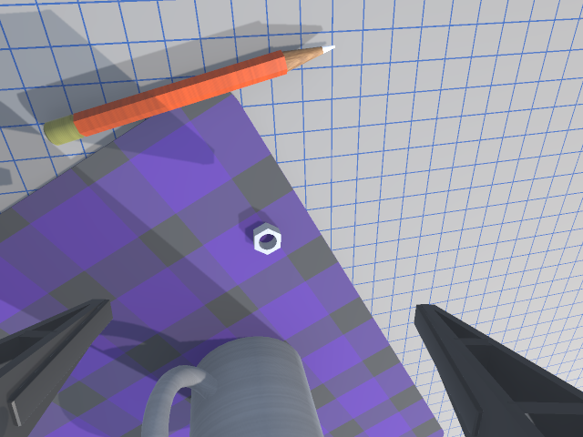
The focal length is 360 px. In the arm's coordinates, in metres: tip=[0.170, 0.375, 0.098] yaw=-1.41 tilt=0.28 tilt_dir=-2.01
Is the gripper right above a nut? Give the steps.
Nut: at (267, 245)
Spot straight below the gripper: (238, 193)
Offset right in the picture ≈ 0.013 m
Offset up in the picture ≈ -0.028 m
Picture right, in the arm's axes = (cos(yaw), sin(yaw)) = (cos(-1.41), sin(-1.41)) = (0.160, -0.987)
Picture up, in the arm's axes = (-sin(yaw), cos(yaw)) = (0.987, 0.160)
Move = offset right * picture right + offset up * picture up = 0.013 * (0.160, -0.987) + (-0.028) * (0.987, 0.160) = (-0.026, -0.017) m
New position = tip + move = (0.170, 0.375) + (-0.026, -0.017) = (0.144, 0.358) m
Distance to move = sqrt((-0.026)^2 + (-0.017)^2) = 0.031 m
Lined up (within 0.02 m)? 0.031 >= 0.02, so no
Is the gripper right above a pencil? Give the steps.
Pencil: at (177, 95)
Spot straight below the gripper: (238, 193)
Offset right in the picture ≈ -0.020 m
Offset up in the picture ≈ 0.046 m
Picture right, in the arm's axes = (cos(yaw), sin(yaw)) = (cos(-1.41), sin(-1.41)) = (0.160, -0.987)
Picture up, in the arm's axes = (-sin(yaw), cos(yaw)) = (0.987, 0.160)
Move = offset right * picture right + offset up * picture up = -0.020 * (0.160, -0.987) + 0.046 * (0.987, 0.160) = (0.042, 0.027) m
New position = tip + move = (0.170, 0.375) + (0.042, 0.027) = (0.212, 0.402) m
Distance to move = sqrt(0.042^2 + 0.027^2) = 0.050 m
Lined up (within 0.02 m)? 0.050 >= 0.02, so no
